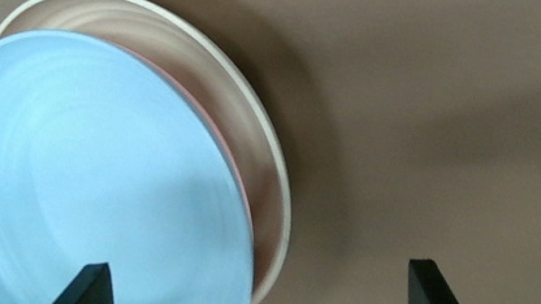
Operator: How far to go forward till I'm level with the light blue plate @ <73, 160>?
[A] 7.0 centimetres
[B] 10.8 centimetres
Robot: [B]
Operator: Operator check: the light blue plate @ <73, 160> left or right of TCP?
[A] left
[B] right
Robot: [A]
Operator: up or down, end-effector frame, gripper line to the light blue plate @ <73, 160>, how far
Robot: Up: 0.8 centimetres
